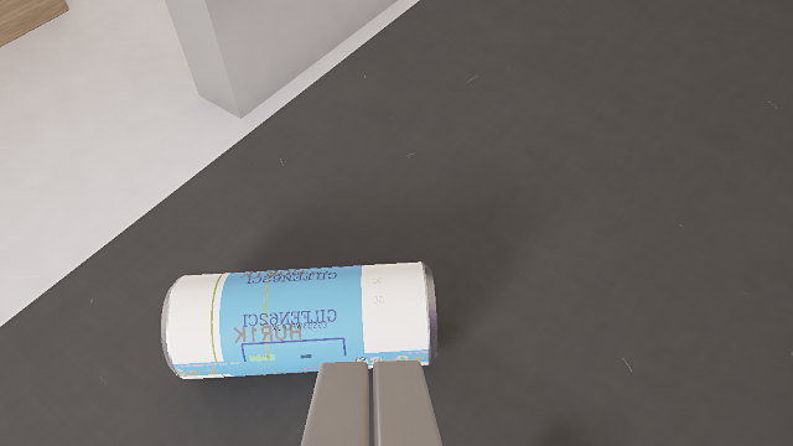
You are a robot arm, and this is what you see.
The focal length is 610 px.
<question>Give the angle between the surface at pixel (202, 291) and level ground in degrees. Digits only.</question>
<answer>10</answer>
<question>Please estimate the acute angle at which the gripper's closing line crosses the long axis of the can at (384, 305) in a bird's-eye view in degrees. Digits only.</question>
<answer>1</answer>
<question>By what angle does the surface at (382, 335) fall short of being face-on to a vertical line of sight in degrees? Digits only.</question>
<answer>51</answer>
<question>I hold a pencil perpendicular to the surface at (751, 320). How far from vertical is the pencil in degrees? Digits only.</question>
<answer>0</answer>
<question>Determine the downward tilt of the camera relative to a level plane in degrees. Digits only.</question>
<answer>52</answer>
